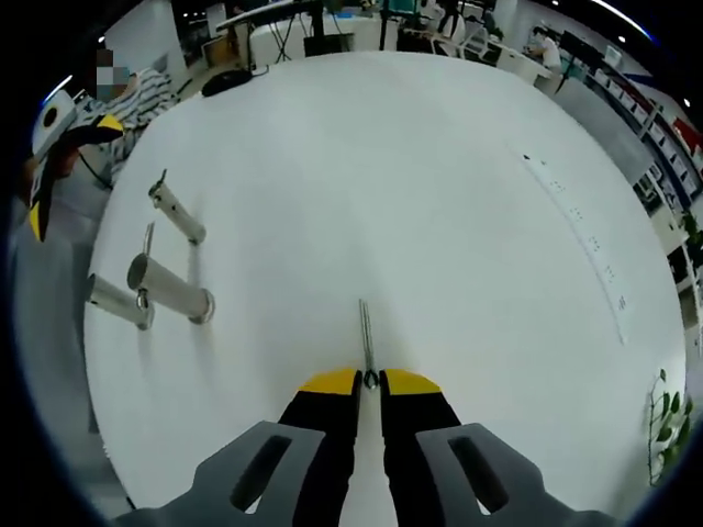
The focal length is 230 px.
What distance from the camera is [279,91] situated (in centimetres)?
26.9

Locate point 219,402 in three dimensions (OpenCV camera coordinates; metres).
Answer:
(-0.090, 0.084, 0.108)

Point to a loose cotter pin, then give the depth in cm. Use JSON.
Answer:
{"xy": [367, 336], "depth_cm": 13.1}

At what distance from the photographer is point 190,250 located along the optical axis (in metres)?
0.150

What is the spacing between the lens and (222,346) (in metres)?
0.124

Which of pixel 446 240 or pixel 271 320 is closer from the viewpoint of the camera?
pixel 271 320

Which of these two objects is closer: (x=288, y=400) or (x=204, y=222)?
(x=288, y=400)

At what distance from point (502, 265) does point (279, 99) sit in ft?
1.127

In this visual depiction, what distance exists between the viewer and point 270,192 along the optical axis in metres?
0.175

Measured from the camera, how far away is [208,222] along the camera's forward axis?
0.162m

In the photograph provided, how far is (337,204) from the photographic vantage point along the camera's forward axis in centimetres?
17.0

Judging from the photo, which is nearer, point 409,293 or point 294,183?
point 409,293

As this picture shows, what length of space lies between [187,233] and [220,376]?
0.104 meters

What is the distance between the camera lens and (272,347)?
4.96 inches

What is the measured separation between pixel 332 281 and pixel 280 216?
0.066 m

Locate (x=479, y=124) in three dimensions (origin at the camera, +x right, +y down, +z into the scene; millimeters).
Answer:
(159, -196, 243)

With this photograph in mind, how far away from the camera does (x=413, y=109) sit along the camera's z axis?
244 mm

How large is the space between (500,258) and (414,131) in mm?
163
